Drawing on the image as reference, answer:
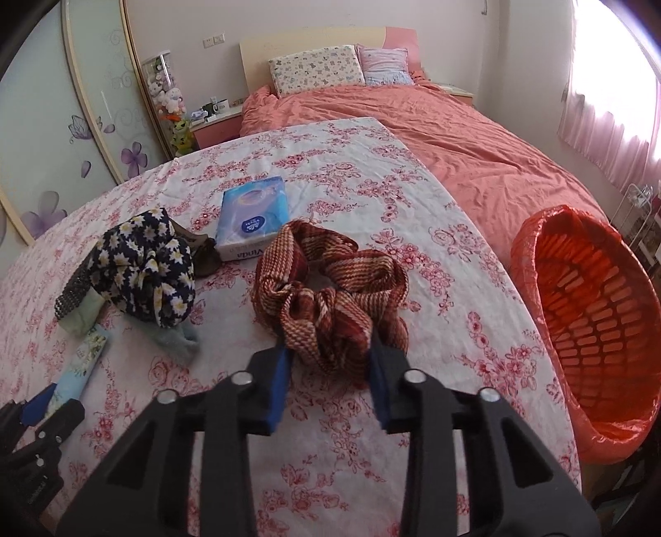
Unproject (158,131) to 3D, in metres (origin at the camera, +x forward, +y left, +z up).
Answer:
(1.617, 1.503, 1.215)

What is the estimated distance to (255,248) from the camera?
0.167m

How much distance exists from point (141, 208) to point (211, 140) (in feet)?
5.669

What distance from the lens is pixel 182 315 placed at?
11.9 cm

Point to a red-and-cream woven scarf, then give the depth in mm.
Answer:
(331, 289), 114 mm

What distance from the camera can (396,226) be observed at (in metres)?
0.182

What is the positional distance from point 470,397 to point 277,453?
0.088 m

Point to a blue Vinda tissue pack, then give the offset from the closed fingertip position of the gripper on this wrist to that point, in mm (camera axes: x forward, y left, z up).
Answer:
(250, 217), offset (41, 56, 73)

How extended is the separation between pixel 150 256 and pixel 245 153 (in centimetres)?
23.3

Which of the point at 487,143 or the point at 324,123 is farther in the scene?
the point at 487,143

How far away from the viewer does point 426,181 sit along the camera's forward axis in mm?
219

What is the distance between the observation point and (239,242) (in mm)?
161

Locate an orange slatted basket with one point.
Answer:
[595, 314]

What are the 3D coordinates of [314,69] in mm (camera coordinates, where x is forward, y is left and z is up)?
(1435, 108, 1468)

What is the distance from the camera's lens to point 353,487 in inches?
3.24

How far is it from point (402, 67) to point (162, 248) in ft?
7.523

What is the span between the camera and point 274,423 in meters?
0.065

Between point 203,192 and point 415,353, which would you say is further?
point 203,192

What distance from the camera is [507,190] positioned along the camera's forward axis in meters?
0.599

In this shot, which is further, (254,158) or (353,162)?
(254,158)
